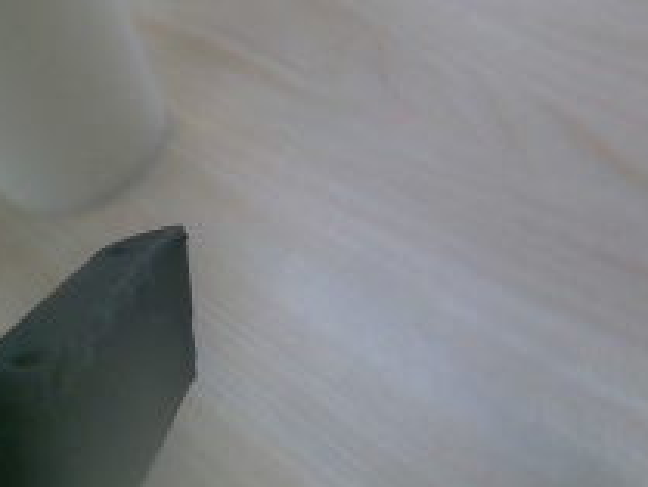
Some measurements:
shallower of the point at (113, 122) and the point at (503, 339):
The point at (503, 339).
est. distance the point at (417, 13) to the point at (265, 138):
0.07 m.
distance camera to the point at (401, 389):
0.16 m.
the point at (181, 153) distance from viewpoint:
0.21 m.
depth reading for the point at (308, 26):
0.23 m.
